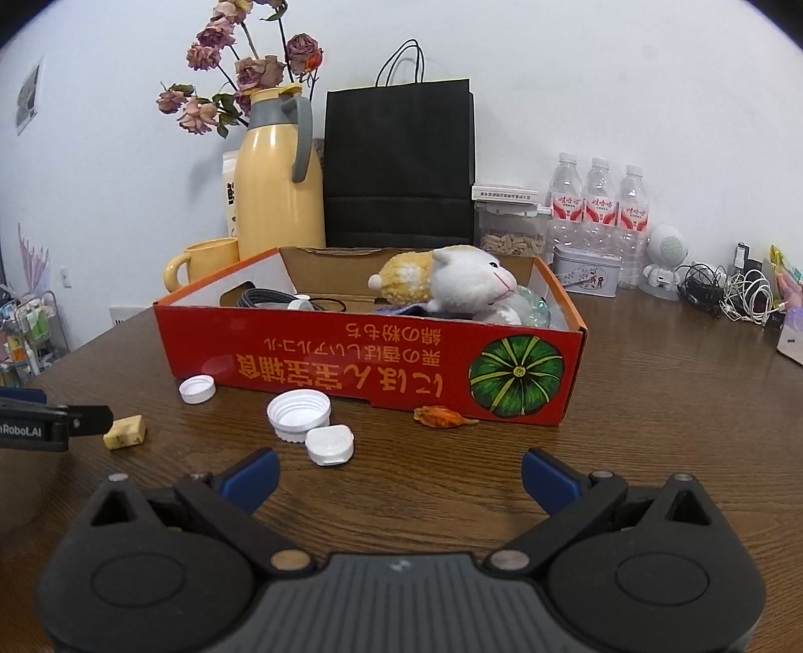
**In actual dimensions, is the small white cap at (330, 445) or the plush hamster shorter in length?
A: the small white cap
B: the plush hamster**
A

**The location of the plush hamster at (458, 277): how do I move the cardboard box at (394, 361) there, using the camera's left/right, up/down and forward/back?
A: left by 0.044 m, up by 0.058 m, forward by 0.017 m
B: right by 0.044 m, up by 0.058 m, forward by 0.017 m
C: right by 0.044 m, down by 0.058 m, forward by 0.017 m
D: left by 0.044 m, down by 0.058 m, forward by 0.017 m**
B

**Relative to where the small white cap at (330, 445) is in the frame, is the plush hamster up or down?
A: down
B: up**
B

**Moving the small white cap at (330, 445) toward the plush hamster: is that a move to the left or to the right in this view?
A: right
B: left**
A

